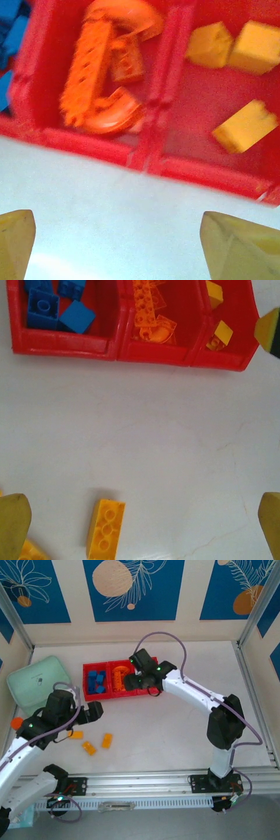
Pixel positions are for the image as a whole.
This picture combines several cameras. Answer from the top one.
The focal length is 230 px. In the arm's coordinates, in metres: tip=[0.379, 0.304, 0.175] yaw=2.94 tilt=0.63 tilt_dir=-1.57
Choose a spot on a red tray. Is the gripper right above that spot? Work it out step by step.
Red tray: at (98, 146)
Where the gripper would land: (137, 191)
Offset right in the image ≈ -0.034 m
Offset up in the image ≈ 0.045 m
Image right, in the arm's axes = (cos(yaw), sin(yaw)) = (cos(2.94), sin(2.94)) = (-0.980, 0.200)
Image up, in the arm's axes = (-sin(yaw), cos(yaw)) = (-0.200, -0.980)
Move = offset right * image right + offset up * image up = -0.034 * (-0.980, 0.200) + 0.045 * (-0.200, -0.980) = (0.024, -0.051) m
New position = tip + move = (0.379, 0.304) + (0.024, -0.051) = (0.403, 0.253) m
Length of the move = sqrt(0.024^2 + (-0.051)^2) = 0.056 m
Lined up (within 0.02 m)? 0.056 >= 0.02, so no
